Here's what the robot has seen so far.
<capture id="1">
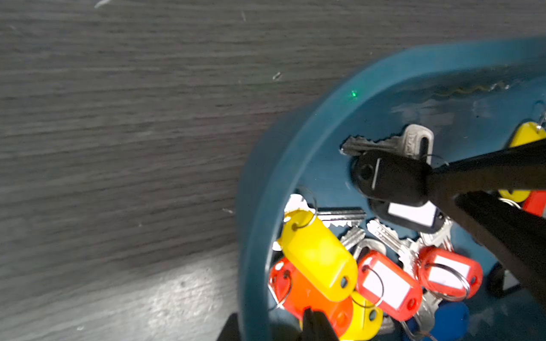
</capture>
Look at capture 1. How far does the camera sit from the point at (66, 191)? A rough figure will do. 10 centimeters
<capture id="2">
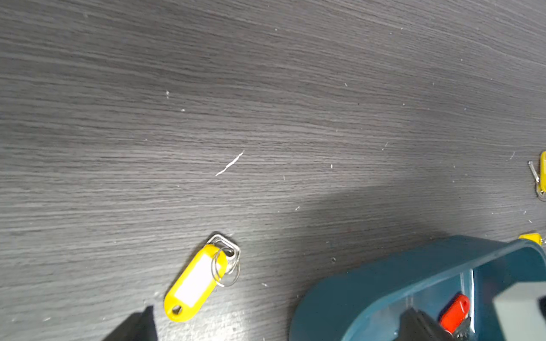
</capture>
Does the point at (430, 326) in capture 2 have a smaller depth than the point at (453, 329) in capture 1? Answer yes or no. yes
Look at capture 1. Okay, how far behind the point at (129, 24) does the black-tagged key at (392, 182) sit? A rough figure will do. 3 centimeters
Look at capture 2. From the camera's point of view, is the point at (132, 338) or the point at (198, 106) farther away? the point at (198, 106)
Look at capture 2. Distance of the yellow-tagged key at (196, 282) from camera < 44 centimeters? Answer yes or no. yes
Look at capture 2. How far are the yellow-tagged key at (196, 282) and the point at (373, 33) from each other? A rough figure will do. 23 centimeters
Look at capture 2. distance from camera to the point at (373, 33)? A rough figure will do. 25 centimeters
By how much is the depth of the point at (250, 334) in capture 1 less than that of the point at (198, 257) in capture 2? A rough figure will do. 12 centimeters
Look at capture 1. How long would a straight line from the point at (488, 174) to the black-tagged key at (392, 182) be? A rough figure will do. 3 centimeters
